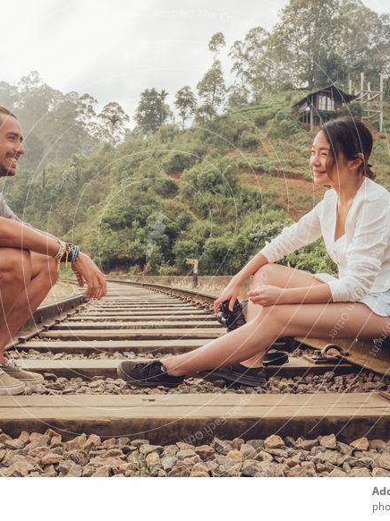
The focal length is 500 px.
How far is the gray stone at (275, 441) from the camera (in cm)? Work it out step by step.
Edges: (263, 442), (284, 442)
Physical span ≈ 4.5 cm
Span in pixels = 284 − 263 = 21 px
Depth = focal length × physical span ÷ span in pixels = 500 × 4.5 ÷ 21 = 107.1 cm
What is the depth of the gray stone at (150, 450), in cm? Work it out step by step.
Edges: (138, 452), (162, 448)
Physical span ≈ 5.3 cm
Span in pixels = √((162 − 138)² + (452 − 448)²) = 24 px
Depth = focal length × physical span ÷ span in pixels = 500 × 5.3 ÷ 24 = 110.4 cm
